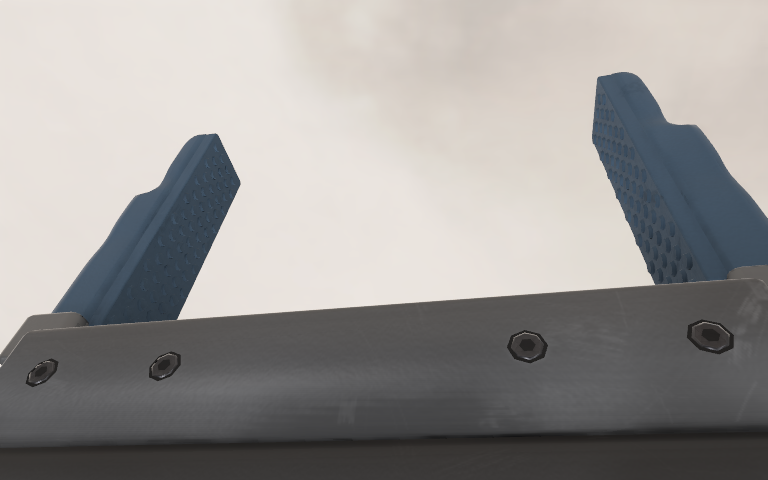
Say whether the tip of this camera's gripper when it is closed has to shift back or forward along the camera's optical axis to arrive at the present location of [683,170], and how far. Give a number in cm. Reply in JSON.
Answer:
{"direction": "back", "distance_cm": 5.3}

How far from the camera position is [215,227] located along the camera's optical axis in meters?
0.147

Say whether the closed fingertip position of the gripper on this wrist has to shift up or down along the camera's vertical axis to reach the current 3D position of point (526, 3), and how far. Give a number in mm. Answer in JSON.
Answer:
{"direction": "up", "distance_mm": 68}

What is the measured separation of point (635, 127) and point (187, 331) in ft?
0.337

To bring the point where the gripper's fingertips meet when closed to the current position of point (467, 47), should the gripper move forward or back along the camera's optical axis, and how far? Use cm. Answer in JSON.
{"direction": "forward", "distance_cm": 7.5}

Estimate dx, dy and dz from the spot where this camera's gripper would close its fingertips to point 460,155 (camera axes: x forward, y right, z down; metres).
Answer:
(0.114, 0.036, -0.013)

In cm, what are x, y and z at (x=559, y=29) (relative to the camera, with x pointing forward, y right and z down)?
(21.8, 7.7, -9.2)

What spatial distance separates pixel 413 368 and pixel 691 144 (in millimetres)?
81

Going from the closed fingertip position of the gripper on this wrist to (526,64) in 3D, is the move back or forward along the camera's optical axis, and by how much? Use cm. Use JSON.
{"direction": "forward", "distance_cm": 7.8}

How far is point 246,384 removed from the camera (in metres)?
0.067

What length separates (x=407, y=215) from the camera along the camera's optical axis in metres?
0.297

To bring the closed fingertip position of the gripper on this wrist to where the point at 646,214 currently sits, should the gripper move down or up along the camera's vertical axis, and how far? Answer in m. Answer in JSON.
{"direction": "down", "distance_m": 0.026}

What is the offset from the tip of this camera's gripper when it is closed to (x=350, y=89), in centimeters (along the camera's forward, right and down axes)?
(9.3, -2.1, -4.2)

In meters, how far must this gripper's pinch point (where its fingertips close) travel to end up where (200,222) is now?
0.063

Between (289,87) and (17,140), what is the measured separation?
0.534 ft

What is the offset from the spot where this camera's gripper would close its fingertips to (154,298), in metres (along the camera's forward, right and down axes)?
(-0.034, -0.058, 0.045)

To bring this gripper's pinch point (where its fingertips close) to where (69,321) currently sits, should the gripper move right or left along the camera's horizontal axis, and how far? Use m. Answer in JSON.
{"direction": "left", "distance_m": 0.066}

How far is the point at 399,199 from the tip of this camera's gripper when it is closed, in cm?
13.8

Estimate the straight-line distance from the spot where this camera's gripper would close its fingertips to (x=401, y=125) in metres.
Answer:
0.108

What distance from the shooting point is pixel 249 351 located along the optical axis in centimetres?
7.1
